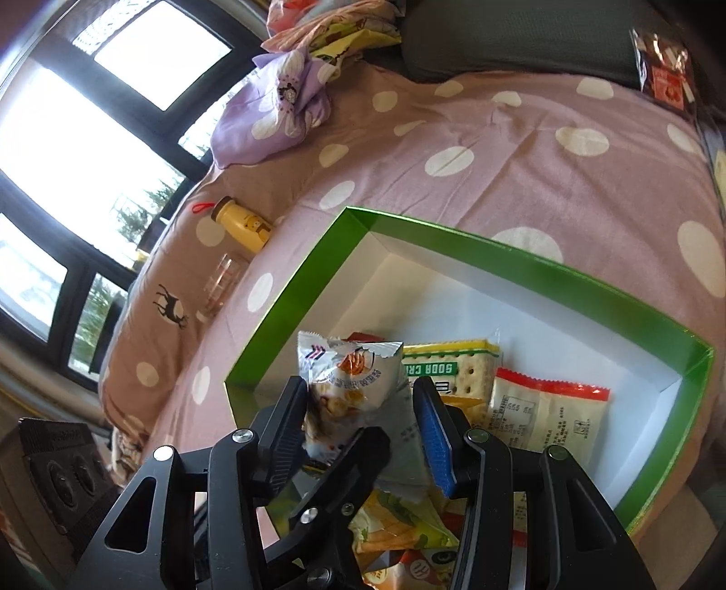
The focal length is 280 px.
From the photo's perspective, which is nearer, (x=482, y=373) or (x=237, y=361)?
(x=482, y=373)

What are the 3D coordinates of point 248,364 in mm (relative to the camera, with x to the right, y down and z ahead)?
(-102, 49, 238)

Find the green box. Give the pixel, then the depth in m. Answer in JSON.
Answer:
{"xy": [521, 263], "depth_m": 0.116}

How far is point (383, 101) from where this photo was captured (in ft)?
1.660

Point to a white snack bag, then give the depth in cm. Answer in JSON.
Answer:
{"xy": [350, 386], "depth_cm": 10.3}

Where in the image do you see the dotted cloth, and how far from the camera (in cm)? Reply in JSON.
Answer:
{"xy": [521, 149], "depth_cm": 23.7}

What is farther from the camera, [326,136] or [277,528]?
[326,136]

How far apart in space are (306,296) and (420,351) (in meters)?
0.115

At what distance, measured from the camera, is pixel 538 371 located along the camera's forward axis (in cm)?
14.0

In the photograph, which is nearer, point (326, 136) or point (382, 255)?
point (382, 255)

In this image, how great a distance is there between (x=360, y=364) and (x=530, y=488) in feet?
0.250

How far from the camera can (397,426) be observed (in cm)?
10.4

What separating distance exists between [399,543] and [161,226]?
1408mm

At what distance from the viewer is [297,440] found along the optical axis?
0.090m

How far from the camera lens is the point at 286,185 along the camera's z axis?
1.713ft

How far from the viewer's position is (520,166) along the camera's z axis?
0.748ft

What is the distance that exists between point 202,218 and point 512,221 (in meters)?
0.569

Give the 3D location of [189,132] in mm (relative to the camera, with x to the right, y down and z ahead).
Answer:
(-734, -764, 854)

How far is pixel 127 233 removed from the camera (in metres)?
0.912

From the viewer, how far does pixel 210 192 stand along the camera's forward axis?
0.497 m
